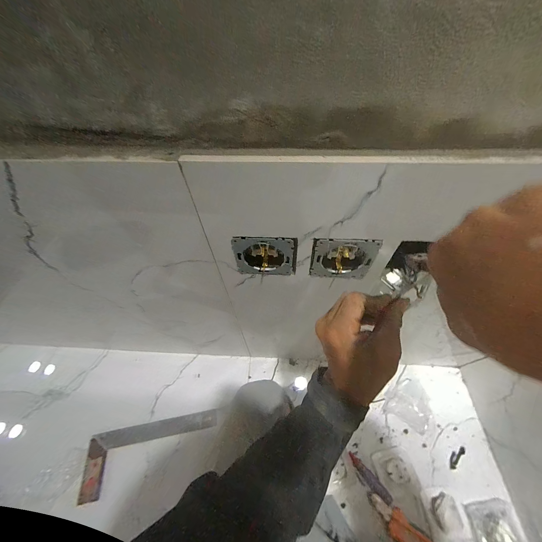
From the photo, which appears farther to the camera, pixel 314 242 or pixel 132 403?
pixel 132 403

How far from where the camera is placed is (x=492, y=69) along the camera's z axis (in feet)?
0.469

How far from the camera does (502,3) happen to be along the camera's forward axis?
121mm

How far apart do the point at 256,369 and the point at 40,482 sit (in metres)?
0.546

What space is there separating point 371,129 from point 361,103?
0.021 metres

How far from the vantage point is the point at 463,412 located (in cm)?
59.1

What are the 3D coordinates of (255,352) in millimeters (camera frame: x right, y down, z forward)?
(-46, 237, 678)

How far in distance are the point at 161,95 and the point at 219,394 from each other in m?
0.667

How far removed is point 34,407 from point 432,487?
1031 mm

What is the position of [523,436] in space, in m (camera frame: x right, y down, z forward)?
(0.555, 0.363, 0.509)

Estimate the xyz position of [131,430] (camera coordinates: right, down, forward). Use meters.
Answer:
(-0.353, 0.406, 0.589)

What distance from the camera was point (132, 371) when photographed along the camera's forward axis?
0.688 metres

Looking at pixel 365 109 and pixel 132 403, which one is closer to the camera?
pixel 365 109

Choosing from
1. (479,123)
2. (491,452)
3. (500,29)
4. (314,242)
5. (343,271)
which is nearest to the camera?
(500,29)

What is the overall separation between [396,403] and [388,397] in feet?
0.068

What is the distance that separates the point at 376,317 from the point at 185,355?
61.4 centimetres

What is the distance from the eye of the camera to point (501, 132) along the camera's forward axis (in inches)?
6.76

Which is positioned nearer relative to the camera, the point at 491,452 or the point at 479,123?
the point at 479,123

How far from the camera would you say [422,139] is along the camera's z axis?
17.7cm

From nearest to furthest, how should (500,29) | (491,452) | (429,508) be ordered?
1. (500,29)
2. (429,508)
3. (491,452)

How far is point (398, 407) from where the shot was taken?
599 mm

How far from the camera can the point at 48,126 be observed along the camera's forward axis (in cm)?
18.6

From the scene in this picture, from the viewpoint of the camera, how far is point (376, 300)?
0.791ft
